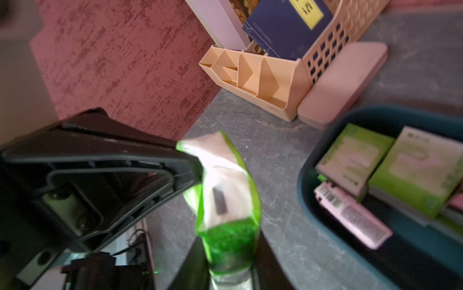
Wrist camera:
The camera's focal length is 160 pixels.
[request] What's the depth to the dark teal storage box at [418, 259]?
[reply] 0.173 metres
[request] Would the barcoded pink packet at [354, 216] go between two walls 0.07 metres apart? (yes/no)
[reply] Yes
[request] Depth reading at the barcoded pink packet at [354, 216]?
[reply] 0.177 metres
